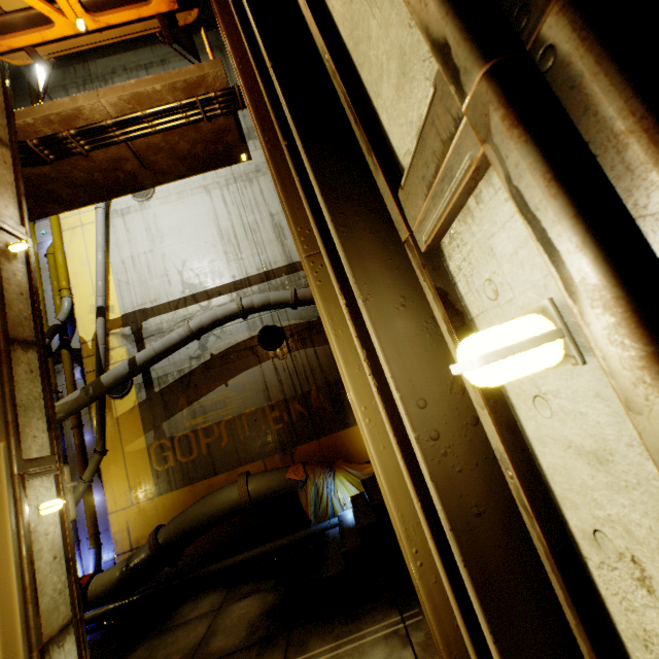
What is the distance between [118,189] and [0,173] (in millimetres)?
2591

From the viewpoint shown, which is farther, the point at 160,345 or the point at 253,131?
the point at 253,131

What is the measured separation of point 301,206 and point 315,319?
709cm

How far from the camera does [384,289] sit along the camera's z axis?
114 cm

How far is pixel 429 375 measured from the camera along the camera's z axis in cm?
107

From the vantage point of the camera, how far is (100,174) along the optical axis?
249 inches

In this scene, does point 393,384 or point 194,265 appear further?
point 194,265

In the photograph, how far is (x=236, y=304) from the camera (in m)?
9.03

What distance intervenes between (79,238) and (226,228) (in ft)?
15.9

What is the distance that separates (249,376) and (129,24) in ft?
25.4

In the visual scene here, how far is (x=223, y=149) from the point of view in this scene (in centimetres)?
672

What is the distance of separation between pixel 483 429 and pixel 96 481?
11.9 meters

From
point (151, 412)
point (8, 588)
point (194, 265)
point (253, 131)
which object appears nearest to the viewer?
point (8, 588)

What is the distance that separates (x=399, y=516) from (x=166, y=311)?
32.2ft

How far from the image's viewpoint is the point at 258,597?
574 cm

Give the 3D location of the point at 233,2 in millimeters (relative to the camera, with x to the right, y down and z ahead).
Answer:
(-601, -2041, 2057)

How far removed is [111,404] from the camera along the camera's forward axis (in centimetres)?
965

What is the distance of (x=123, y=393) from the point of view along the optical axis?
31.6 feet

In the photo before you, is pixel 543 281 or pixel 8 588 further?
pixel 8 588

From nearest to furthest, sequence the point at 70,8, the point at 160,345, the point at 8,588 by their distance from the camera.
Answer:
the point at 8,588
the point at 70,8
the point at 160,345

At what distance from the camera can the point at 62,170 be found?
599 centimetres

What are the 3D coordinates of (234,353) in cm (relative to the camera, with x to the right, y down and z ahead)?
(-289, 73, 1001)

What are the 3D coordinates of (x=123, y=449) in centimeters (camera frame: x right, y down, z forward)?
(-585, 340, 934)
